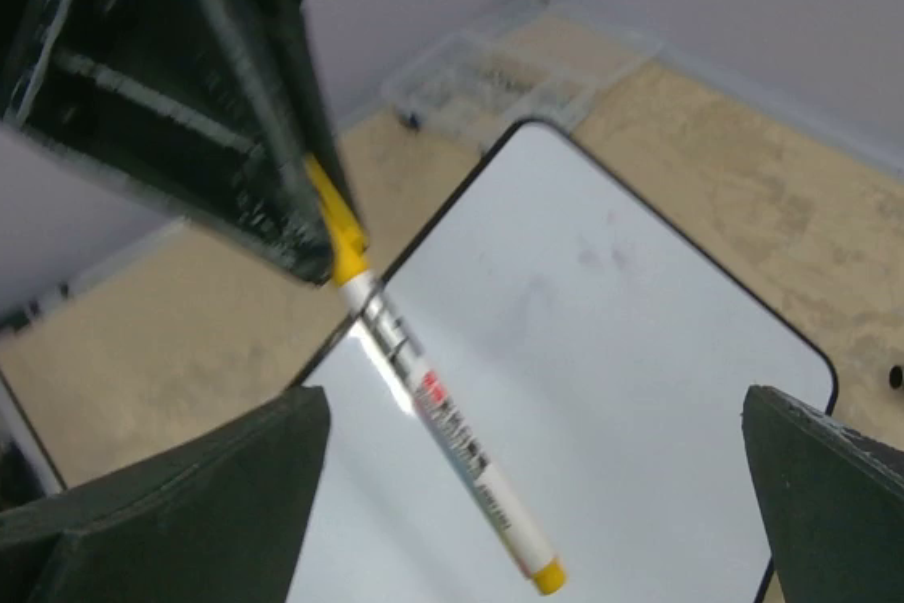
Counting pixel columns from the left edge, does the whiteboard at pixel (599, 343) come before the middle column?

no

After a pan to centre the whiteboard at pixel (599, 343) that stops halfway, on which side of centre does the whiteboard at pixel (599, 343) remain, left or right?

right

